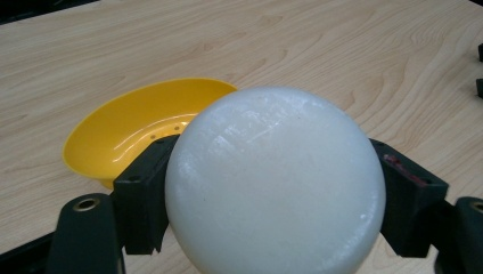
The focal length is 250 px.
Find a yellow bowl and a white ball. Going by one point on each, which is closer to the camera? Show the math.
Yellow bowl: pixel (137, 129), depth ≈ 19.9 cm
White ball: pixel (273, 183), depth ≈ 6.7 cm
Comparison: 6.7 < 19.9
Answer: white ball
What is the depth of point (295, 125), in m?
0.073
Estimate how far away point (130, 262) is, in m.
0.173
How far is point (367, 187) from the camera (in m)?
0.069
